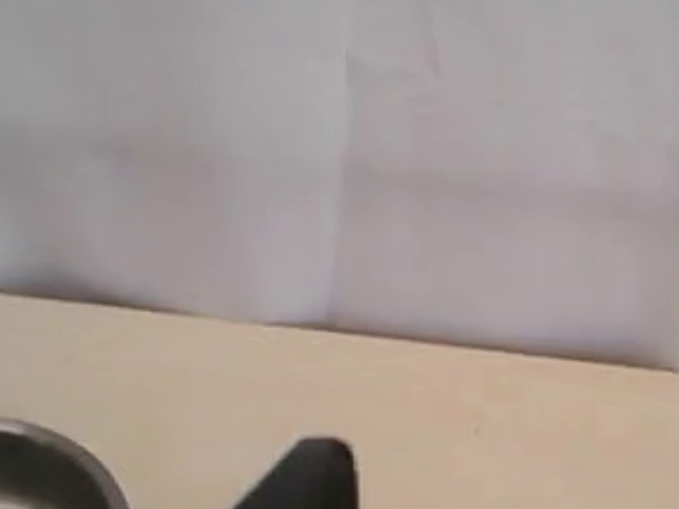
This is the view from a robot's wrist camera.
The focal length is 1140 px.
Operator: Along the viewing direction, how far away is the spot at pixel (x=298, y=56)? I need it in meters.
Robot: Approximately 0.57 m.
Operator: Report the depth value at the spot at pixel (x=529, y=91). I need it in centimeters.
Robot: Approximately 55 cm.
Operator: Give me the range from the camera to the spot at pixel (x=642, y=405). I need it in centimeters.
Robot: Approximately 62 cm.
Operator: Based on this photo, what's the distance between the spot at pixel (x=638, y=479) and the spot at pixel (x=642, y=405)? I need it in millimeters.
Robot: Approximately 54 mm.
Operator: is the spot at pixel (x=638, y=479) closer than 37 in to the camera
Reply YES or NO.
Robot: YES.
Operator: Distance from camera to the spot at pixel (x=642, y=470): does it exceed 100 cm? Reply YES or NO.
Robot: NO.
